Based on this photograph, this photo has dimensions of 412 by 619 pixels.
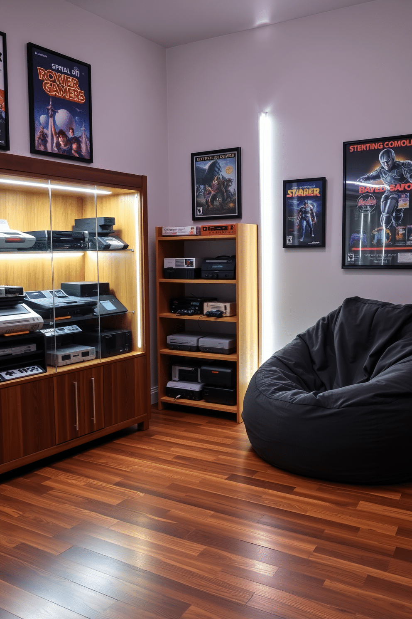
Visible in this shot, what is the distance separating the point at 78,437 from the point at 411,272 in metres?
2.63

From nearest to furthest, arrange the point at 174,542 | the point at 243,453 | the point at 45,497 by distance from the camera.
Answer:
the point at 174,542 < the point at 45,497 < the point at 243,453

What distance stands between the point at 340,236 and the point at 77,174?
6.68 feet

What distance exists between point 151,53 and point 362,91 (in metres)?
1.90

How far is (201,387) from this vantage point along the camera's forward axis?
14.4 feet

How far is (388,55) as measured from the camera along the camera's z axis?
375 cm

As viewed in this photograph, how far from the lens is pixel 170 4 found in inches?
151

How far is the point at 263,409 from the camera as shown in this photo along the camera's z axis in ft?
10.5

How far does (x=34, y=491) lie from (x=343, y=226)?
2842 millimetres

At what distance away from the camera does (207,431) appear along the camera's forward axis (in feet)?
13.0

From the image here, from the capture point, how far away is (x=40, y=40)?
3.53 m

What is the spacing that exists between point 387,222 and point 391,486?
191cm

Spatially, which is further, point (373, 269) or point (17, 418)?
point (373, 269)

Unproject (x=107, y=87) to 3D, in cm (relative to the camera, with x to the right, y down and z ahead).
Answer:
(-78, -176, 411)

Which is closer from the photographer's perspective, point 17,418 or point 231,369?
point 17,418

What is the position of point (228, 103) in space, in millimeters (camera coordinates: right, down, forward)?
(196, -1776, 4461)

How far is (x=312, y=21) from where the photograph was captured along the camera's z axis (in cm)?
402

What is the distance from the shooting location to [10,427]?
2.99 meters

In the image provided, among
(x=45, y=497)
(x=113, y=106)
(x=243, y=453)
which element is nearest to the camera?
(x=45, y=497)

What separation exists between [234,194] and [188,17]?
4.66 ft

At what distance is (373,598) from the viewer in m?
1.95

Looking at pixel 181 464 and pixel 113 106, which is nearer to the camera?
pixel 181 464

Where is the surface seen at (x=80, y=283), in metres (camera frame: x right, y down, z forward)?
(-0.86, -0.18, 3.54)
